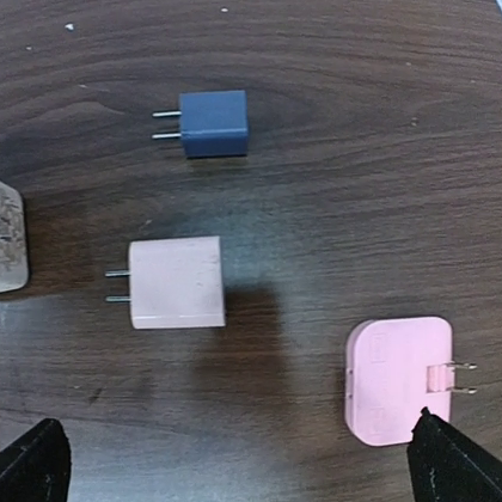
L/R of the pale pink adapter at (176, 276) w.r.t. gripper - Left.
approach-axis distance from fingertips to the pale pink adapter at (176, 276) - 3.7 inches.
